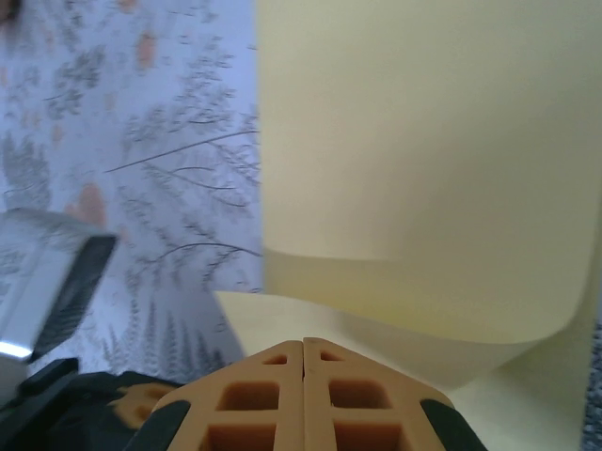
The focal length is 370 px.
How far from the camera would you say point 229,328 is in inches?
6.35

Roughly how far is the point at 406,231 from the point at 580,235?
1.55 inches

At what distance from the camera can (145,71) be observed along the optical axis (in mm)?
183

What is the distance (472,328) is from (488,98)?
2.25 inches

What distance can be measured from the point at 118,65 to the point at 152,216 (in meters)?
0.09

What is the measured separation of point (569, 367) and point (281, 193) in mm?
95

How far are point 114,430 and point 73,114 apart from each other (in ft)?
0.70

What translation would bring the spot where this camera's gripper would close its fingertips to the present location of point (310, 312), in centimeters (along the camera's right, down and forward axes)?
(0.3, -0.4, 3.6)

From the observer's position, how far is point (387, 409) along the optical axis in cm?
6.3

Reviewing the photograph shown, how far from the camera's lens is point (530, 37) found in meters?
0.08

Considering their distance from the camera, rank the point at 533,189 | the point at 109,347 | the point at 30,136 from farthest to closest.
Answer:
the point at 30,136, the point at 109,347, the point at 533,189

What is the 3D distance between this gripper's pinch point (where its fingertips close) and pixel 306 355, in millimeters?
14

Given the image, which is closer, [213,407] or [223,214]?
[213,407]

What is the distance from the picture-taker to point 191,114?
162 mm

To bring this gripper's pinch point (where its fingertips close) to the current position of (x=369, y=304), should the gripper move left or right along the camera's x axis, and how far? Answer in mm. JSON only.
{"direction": "right", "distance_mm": 20}

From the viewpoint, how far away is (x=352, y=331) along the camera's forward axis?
0.12 m

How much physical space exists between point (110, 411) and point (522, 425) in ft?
0.41

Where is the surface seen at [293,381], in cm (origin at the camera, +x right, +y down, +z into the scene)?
(-0.2, 3.0, 7.0)

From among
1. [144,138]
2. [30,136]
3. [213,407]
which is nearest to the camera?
[213,407]

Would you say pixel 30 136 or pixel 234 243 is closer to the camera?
pixel 234 243

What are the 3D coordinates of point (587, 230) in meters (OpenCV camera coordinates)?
(0.060, 0.001, 0.078)

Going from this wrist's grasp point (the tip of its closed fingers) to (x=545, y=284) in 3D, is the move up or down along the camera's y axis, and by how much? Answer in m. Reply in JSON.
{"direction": "up", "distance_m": 0.021}

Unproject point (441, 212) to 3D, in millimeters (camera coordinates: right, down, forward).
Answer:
(37, -3, 97)

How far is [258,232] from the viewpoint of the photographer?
5.63 inches

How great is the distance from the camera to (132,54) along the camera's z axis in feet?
0.62

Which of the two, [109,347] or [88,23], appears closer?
[88,23]

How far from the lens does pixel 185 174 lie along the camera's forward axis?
169mm
